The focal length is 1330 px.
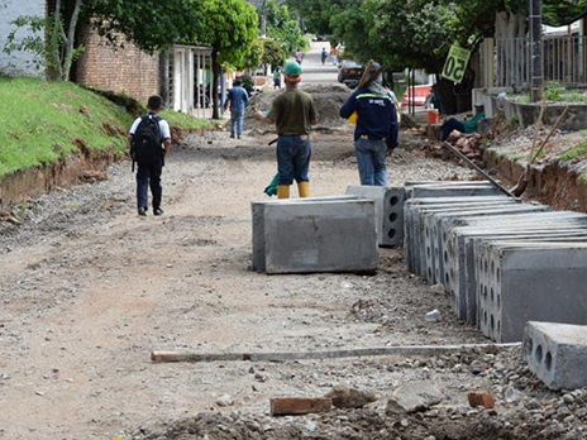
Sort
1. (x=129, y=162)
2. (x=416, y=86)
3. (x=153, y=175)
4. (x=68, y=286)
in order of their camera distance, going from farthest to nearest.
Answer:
(x=416, y=86) > (x=129, y=162) > (x=153, y=175) > (x=68, y=286)

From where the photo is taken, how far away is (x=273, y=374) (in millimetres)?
8186

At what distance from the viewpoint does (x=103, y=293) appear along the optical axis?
11.2 meters

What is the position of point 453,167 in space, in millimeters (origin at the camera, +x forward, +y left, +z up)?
(25378, -3054, 1002)

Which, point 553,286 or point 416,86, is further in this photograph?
point 416,86

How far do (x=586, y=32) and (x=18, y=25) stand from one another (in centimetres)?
1855

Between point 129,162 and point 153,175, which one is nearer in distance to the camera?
point 153,175

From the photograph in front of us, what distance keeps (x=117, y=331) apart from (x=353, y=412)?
306 centimetres

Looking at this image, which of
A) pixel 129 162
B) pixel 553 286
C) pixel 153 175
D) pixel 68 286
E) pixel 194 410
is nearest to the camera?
pixel 194 410

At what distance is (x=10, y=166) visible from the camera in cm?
1855

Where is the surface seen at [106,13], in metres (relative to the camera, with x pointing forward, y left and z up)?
(33.59, 4.73, 5.25)

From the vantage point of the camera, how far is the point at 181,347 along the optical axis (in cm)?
905

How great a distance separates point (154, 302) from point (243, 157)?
1854 cm

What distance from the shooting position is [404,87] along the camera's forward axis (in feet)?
221

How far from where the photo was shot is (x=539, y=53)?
24.2m

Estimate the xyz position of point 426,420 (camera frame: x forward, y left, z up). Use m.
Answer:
(6.95, -0.70, -1.05)

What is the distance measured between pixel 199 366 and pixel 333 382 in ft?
3.14

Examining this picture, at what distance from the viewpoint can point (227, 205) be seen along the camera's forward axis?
18707 mm

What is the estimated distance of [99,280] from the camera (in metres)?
12.0

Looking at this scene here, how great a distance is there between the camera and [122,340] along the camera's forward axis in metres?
9.33

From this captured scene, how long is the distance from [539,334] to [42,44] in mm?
25854

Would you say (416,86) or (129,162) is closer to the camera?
(129,162)

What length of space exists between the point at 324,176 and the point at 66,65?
1088cm
